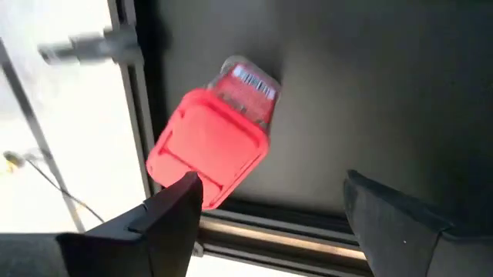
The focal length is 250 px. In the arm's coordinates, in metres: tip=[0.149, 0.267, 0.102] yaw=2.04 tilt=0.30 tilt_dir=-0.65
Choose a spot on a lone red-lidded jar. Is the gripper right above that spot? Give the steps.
Lone red-lidded jar: pixel (216, 142)
Going straight down, the gripper lands at: (295, 110)
Error right in the picture: about -0.029 m
Error up in the picture: about 0.012 m (as if seen from straight overhead; perspective puts the point's pixel below the landing spot)
Picture right, in the arm's axes = (cos(yaw), sin(yaw)) = (cos(2.04), sin(2.04)) = (-0.452, 0.892)
Picture up, in the arm's axes = (-sin(yaw), cos(yaw)) = (-0.892, -0.452)
Move = error right * picture right + error up * picture up = -0.029 * (-0.452, 0.892) + 0.012 * (-0.892, -0.452) = (0.002, -0.031) m
Target = tip + move = (0.149, 0.267) + (0.002, -0.031) = (0.151, 0.236) m
Distance to move = sqrt(0.002^2 + (-0.031)^2) = 0.031 m
Lined up (within 0.02 m)? 0.031 >= 0.02, so no
